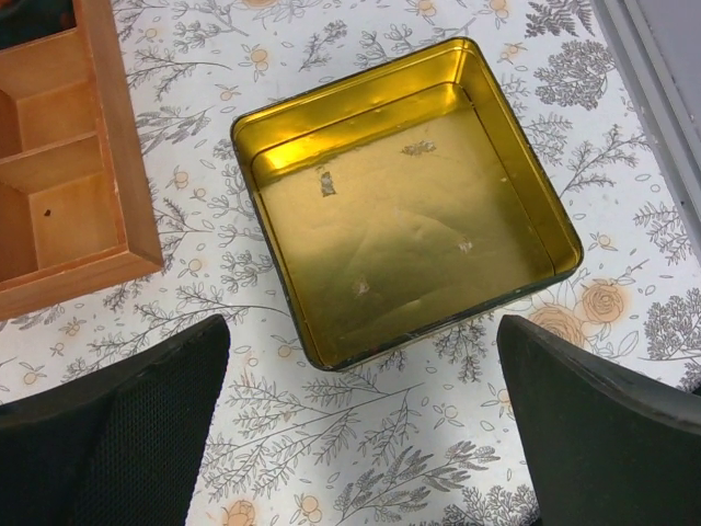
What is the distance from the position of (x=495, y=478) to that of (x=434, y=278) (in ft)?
0.43

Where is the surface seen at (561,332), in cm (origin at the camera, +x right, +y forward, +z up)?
(13.9, 30.6, -4.6)

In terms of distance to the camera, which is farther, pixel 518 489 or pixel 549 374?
pixel 518 489

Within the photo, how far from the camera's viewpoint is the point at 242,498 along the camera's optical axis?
11.71 inches

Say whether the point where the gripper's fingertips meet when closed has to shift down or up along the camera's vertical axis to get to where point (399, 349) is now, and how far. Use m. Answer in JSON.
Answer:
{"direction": "down", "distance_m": 0.036}

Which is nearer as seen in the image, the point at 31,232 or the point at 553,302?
the point at 553,302

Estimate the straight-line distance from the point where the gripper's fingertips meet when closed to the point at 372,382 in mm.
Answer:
170

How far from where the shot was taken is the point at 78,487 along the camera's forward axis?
0.241 ft

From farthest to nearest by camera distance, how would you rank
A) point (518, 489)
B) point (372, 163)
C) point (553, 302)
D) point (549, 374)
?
point (372, 163) > point (553, 302) > point (518, 489) > point (549, 374)

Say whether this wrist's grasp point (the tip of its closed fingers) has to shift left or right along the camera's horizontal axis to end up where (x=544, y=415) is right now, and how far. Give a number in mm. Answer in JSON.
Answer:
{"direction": "right", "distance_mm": 42}

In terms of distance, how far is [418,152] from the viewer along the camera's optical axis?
1.119 feet

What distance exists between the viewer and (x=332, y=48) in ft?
1.22

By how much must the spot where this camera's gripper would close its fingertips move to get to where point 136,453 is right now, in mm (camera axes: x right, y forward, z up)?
(-45, -58, -16)

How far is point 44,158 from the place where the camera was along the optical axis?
32.4 cm

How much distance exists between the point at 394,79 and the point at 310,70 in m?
0.08

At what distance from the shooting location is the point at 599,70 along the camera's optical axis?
34.9cm

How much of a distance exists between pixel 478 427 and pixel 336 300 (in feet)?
0.40

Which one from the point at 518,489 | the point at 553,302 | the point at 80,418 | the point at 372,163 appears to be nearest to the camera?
the point at 80,418

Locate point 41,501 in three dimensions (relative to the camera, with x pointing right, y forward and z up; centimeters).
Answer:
(-4.2, 6.5, -3.3)

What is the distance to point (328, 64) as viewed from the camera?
36.9cm

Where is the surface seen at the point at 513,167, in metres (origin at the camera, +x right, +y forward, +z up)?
(0.110, 0.317, 0.065)

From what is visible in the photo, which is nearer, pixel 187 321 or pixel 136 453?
pixel 136 453

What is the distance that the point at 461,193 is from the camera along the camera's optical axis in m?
0.33

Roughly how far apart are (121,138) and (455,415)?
11.53 inches

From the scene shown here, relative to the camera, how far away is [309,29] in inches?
14.87

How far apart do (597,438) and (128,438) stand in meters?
0.09

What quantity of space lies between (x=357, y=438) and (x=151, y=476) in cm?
22.0
